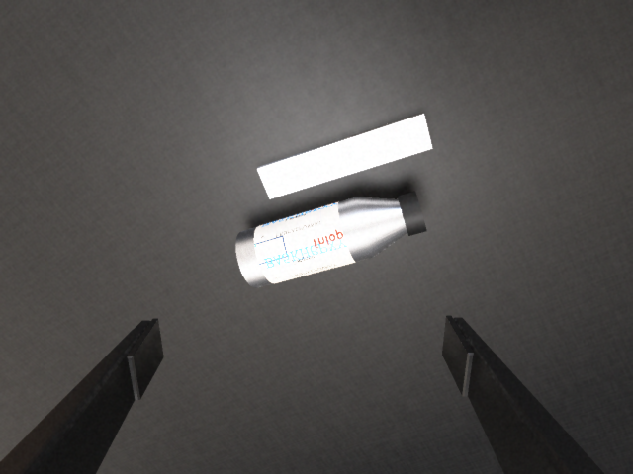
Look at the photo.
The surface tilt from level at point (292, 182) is 0 degrees.
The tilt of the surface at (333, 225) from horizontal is 42 degrees.
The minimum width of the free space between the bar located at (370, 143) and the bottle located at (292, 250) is 1.7 cm.
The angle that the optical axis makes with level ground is 63 degrees.
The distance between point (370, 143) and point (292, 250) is 9.4 cm.
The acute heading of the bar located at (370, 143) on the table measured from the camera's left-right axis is 20 degrees.
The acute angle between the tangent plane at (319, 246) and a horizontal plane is 14 degrees.
